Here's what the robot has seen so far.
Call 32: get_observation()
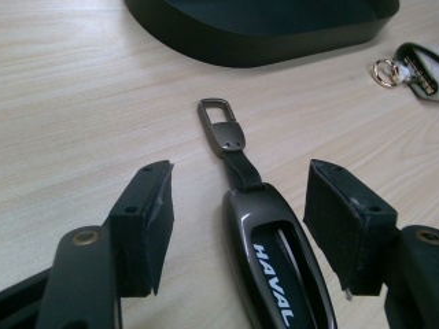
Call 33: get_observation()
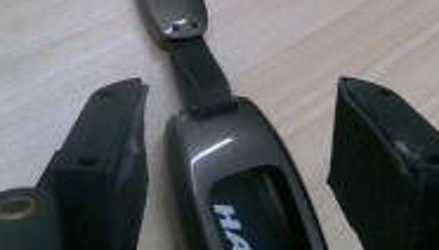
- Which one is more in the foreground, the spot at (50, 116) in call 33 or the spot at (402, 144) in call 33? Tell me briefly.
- Should be the spot at (402, 144) in call 33.
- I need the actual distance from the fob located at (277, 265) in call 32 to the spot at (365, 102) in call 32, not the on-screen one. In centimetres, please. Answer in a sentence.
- It's about 18.0 centimeters.
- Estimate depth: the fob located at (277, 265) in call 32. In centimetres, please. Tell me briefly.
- Approximately 14.0 centimeters.
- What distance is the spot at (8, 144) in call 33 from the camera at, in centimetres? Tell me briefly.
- Depth: 14.6 centimeters.
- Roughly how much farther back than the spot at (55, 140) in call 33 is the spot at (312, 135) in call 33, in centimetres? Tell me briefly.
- 3.0 centimeters.
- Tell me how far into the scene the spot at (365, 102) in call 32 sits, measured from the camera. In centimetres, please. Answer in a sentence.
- I'd say 25.5 centimeters.
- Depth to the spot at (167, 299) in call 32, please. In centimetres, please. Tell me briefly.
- Around 13.0 centimeters.
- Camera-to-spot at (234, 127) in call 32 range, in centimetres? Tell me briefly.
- Looks like 18.3 centimeters.
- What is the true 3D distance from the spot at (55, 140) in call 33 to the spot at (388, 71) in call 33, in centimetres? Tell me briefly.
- About 12.7 centimeters apart.
